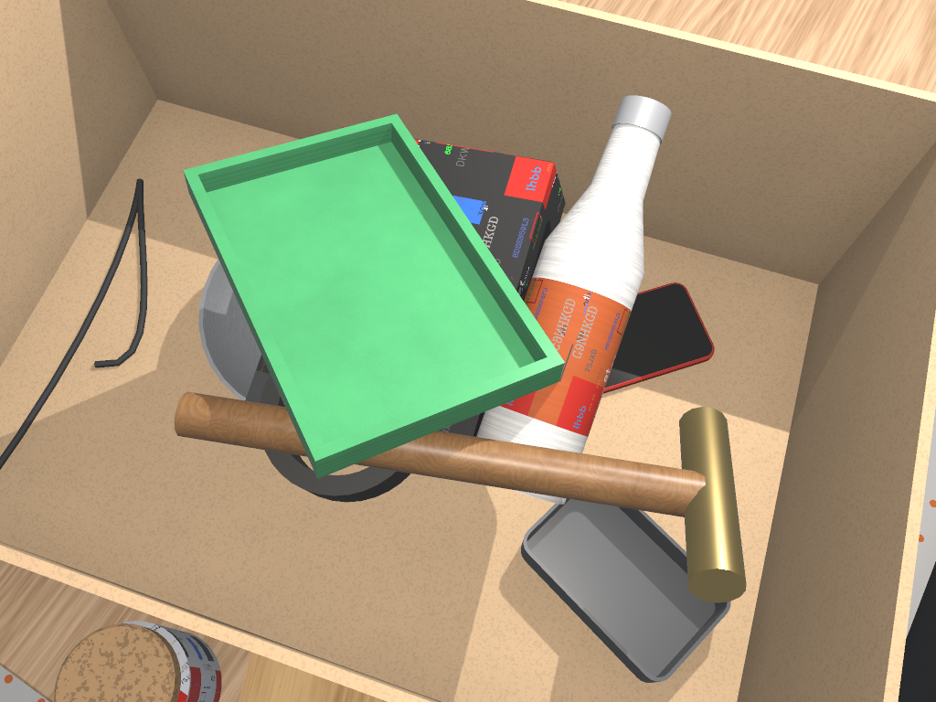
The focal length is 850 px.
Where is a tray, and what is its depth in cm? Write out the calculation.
Pixel: (367, 291)
Endpoints: (250, 330), (474, 229)
Span in the image = √((474 - 250)² + (330 - 229)²) = 246 px
Physical span ≈ 13.9 cm
Depth = focal length × physical span / span in the image = 850 × 13.9 / 246 = 48.0 cm
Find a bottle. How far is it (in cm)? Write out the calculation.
Pixel: (588, 288)
Endpoints: (529, 445), (649, 99)
Span in the image = √((649 - 529)² + (445 - 99)²) = 366 px
Physical span ≈ 20.5 cm
Depth = focal length × physical span / span in the image = 850 × 20.5 / 366 = 47.6 cm
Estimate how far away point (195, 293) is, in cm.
67.9
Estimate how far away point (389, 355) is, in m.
0.452
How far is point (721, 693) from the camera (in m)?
0.562
